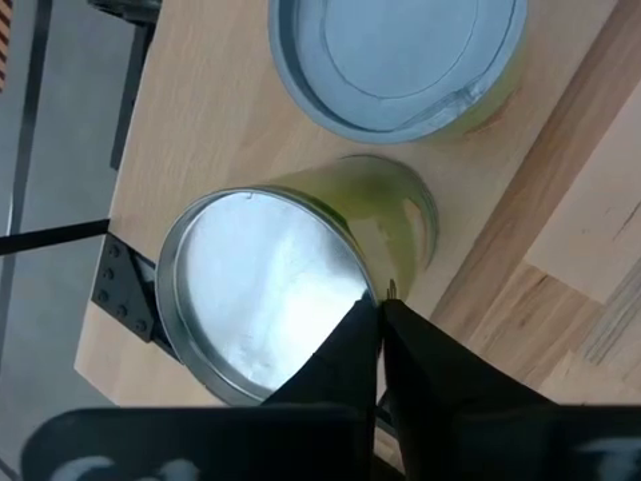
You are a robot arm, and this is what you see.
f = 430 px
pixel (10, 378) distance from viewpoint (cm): 208.1
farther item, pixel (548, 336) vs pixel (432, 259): pixel (548, 336)
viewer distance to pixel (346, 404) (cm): 5.8
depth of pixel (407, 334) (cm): 8.4
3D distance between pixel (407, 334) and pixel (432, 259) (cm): 10.5
